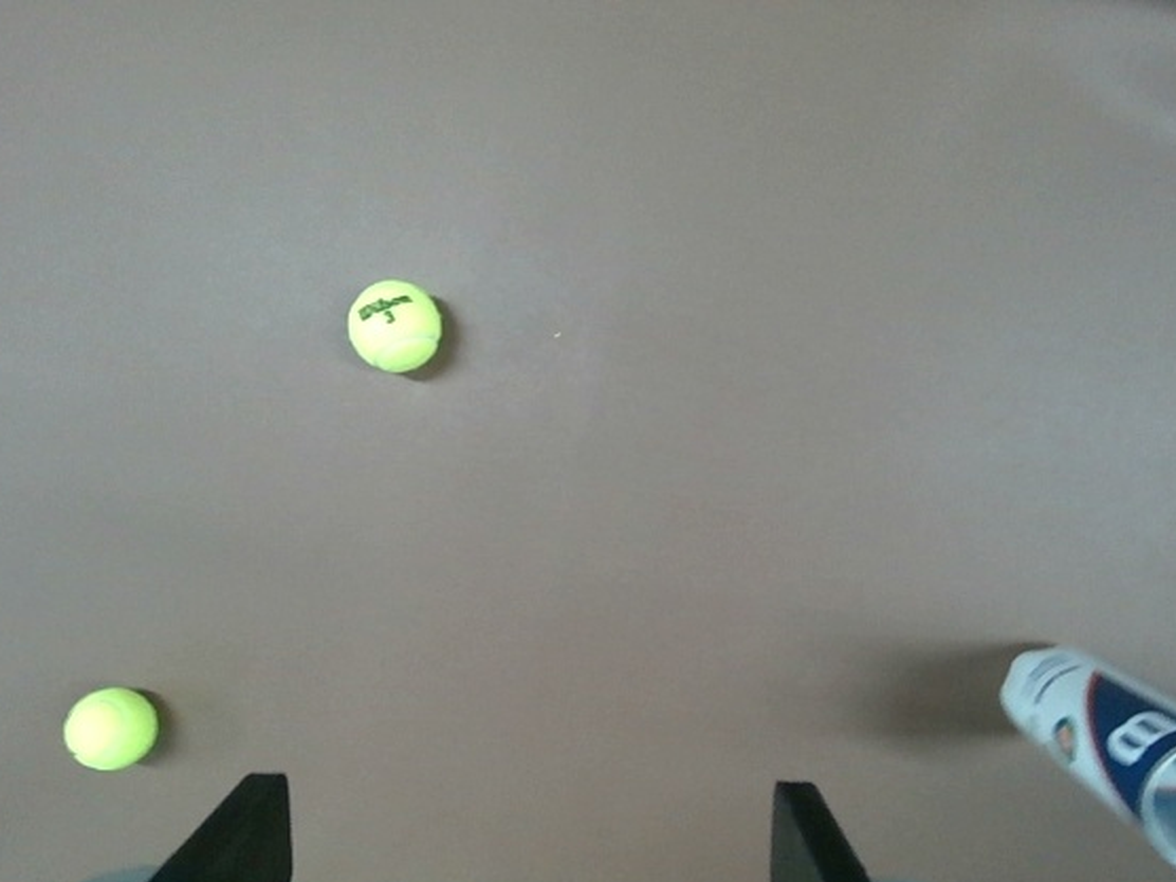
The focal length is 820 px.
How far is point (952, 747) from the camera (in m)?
0.641
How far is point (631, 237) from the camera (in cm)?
63.4
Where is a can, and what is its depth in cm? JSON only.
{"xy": [1162, 762], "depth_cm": 43.5}
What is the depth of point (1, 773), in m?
0.744
